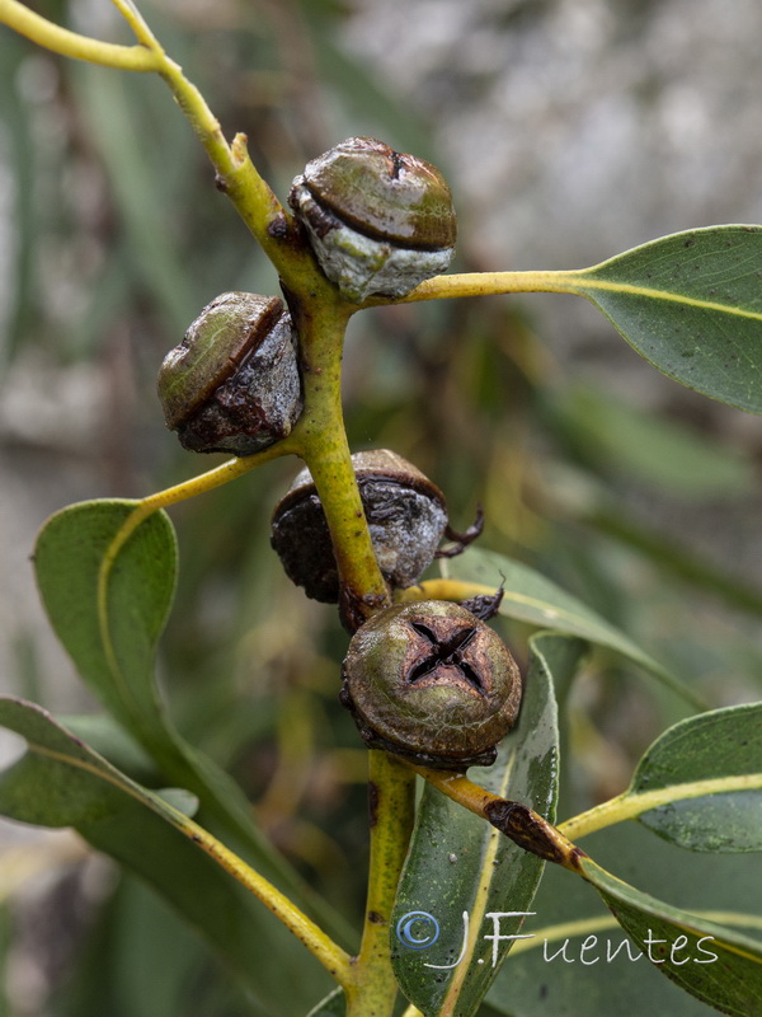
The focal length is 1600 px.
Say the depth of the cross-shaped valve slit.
16.9cm

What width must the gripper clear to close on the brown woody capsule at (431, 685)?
1.9cm

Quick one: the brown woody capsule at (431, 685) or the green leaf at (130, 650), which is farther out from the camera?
the green leaf

